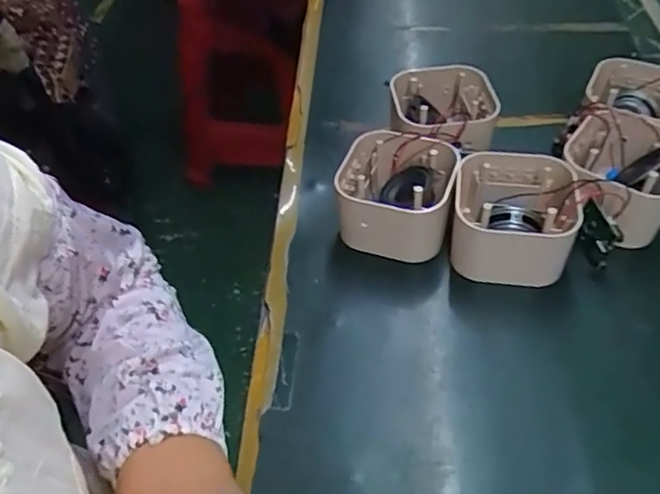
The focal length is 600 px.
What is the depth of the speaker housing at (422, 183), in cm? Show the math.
Endpoints: (406, 133), (380, 256)
Real size ≈ 10.4 cm
Size in the image = √((406 - 380)² + (256 - 133)²) = 126 px
Distance from the camera = focal length × real size / size in the image = 600 × 10.4 / 126 = 49.5 cm
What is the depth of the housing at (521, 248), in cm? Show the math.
Endpoints: (516, 152), (516, 286)
Real size ≈ 10.5 cm
Size in the image = 286 - 152 = 134 px
Distance from the camera = focal length × real size / size in the image = 600 × 10.5 / 134 = 47.0 cm
